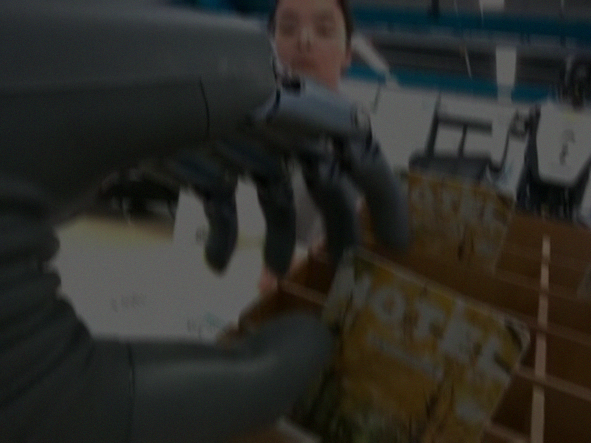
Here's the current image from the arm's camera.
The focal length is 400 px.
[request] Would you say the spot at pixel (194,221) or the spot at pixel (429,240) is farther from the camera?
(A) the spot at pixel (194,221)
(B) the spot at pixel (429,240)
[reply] A
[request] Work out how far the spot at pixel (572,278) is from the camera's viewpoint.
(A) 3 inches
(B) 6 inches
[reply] B
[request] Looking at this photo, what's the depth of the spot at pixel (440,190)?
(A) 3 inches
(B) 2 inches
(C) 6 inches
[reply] C
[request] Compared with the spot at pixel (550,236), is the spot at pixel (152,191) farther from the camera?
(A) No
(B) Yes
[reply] B
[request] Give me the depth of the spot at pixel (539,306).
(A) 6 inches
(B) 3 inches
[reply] A
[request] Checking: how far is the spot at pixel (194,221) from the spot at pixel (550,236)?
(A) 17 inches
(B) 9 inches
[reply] A
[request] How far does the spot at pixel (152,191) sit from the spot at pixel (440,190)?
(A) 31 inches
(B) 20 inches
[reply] B
